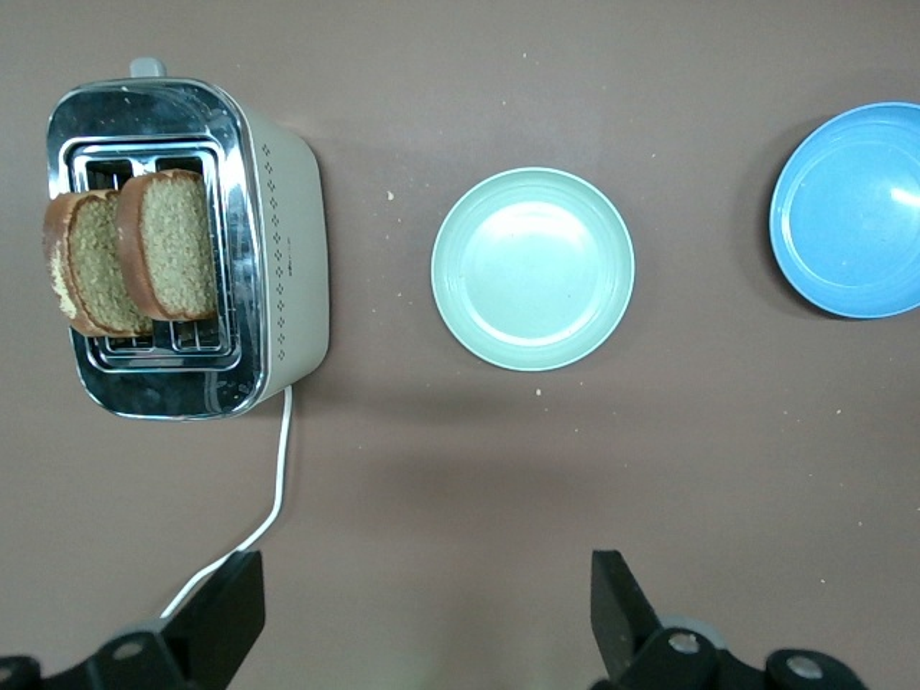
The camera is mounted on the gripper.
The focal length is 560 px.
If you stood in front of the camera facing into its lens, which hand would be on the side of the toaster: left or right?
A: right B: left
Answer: A
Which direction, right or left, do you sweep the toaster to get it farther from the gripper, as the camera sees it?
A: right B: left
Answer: B
